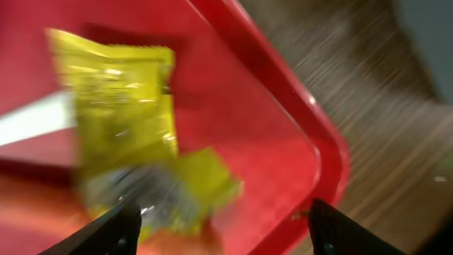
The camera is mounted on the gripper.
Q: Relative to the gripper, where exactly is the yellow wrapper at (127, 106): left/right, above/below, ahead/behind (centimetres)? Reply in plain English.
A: In the tool frame, the yellow wrapper at (127, 106) is offset from the fingertips by 4.9 cm left, 3.1 cm up and 3.7 cm forward.
